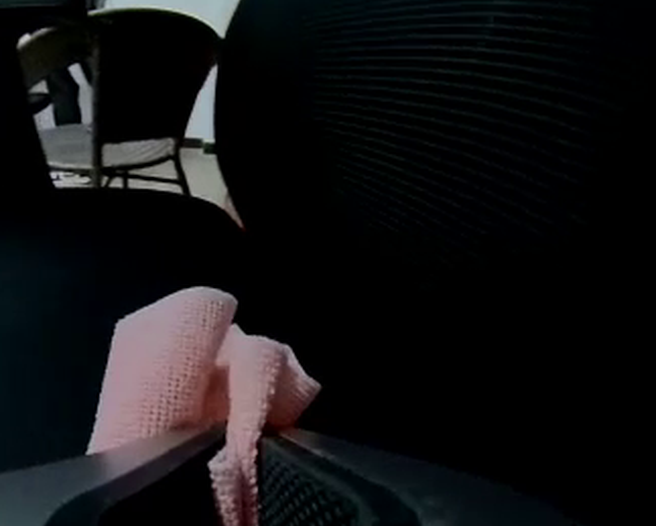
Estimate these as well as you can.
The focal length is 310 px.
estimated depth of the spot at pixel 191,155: 2195 mm.
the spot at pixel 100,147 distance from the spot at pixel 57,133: 325 mm.
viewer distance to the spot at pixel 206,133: 2175 mm.
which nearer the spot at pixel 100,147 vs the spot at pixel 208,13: The spot at pixel 100,147.
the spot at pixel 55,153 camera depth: 491 mm.
